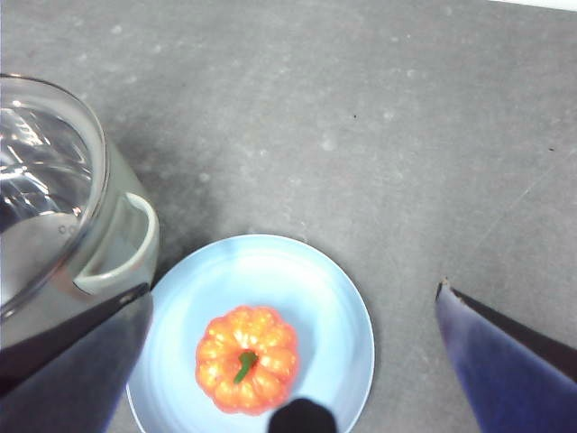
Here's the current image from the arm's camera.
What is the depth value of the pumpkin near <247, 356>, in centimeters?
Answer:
29.1 centimeters
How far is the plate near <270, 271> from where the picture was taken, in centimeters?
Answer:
38.6 centimeters
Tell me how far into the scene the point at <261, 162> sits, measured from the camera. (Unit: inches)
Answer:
18.1 inches
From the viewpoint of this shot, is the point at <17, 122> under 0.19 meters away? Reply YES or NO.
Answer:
NO
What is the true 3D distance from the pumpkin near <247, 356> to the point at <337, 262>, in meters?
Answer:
0.141 meters
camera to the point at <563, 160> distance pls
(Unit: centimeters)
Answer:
45.4 centimeters
